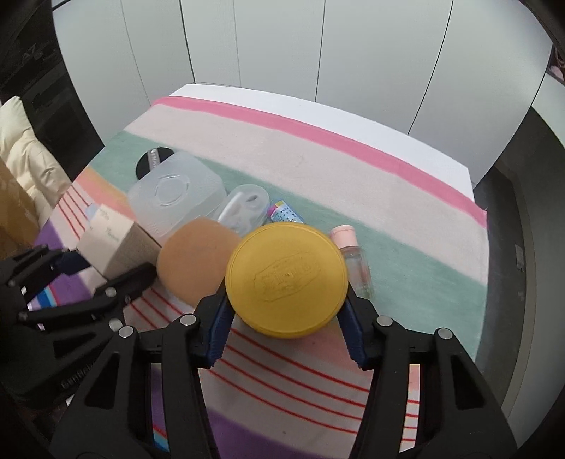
Find the difference in distance from the camera, the spot at pixel [378, 94] versus the pink-capped bottle at [353, 258].
a) 47.0 inches b) 23.5 inches c) 93.8 inches d) 11.8 inches
b
Find the difference in distance from the camera, the spot at pixel [409, 216] versus the yellow lid at [286, 279].
a) 6.0 inches b) 3.7 inches
b
Find the difference in distance from the camera, the spot at pixel [141, 82] versus the spot at pixel [223, 171].
a) 25.0 inches b) 14.6 inches
a
How far away from the viewer does the spot at pixel [454, 193] sit?
a) 8.2 inches b) 16.7 inches c) 4.1 inches
a
Checking: how far is the spot at pixel [457, 212] from my camera right now?
a) 7.7 inches b) 5.0 inches
a
How far does the camera sit from the spot at pixel [469, 190]?
a) 4.4 inches b) 8.5 inches
b
